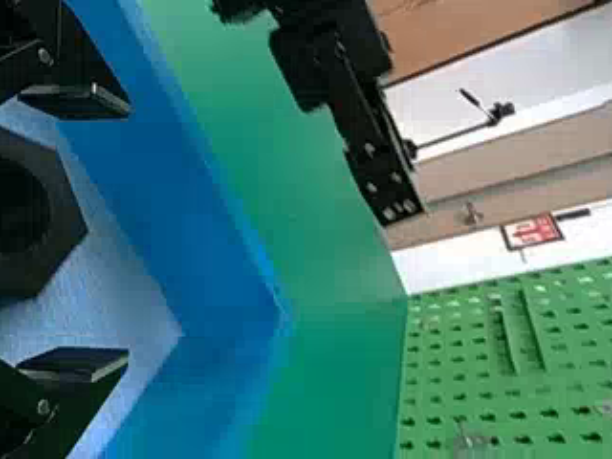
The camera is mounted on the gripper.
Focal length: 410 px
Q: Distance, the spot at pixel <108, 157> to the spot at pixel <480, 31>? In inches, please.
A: I get 108 in.
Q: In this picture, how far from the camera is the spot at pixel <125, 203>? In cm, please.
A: 27 cm or so.
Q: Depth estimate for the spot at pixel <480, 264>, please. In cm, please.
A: Roughly 133 cm from the viewpoint.
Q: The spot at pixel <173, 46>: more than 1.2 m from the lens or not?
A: no
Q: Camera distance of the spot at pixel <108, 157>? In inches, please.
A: Maybe 10 in.
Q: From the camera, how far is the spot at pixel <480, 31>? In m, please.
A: Looks like 2.45 m.
